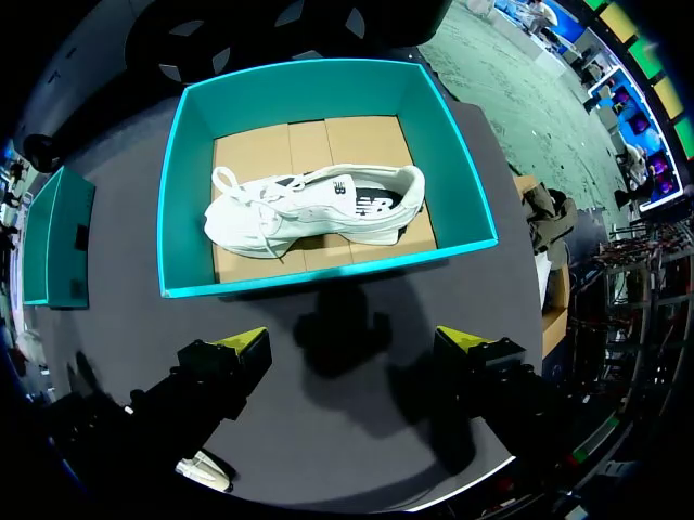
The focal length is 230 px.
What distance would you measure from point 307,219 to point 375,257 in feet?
0.440

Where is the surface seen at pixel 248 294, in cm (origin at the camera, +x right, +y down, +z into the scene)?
(-15.1, 6.5, 31.0)

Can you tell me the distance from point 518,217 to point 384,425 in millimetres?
498

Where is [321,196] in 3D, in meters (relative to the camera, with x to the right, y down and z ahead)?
(-0.033, -0.058, 0.247)

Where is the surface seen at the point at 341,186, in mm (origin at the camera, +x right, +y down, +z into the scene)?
(-12, -70, 248)

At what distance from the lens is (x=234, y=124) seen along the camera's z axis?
0.320m

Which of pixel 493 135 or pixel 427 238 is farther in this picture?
pixel 493 135

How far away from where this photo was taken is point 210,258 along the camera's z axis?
0.301m

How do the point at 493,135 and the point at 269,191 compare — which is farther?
the point at 493,135

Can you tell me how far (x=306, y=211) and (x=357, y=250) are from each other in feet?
0.393

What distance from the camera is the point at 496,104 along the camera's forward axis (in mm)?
1517

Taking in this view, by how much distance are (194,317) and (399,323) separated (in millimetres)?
323

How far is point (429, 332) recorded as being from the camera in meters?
0.338

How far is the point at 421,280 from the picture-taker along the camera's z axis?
1.150ft

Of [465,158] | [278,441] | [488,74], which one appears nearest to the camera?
[465,158]

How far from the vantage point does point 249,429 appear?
0.875 feet

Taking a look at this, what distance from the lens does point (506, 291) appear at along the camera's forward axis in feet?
1.226

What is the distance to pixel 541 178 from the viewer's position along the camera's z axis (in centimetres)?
142.8

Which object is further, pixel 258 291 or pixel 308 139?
pixel 308 139

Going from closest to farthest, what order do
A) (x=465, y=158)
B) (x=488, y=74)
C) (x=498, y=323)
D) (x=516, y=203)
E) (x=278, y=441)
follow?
(x=465, y=158) < (x=278, y=441) < (x=498, y=323) < (x=516, y=203) < (x=488, y=74)

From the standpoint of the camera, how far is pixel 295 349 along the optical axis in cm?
30.6

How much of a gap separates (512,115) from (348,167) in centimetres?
233.4

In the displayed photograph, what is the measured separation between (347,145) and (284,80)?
15.7 cm
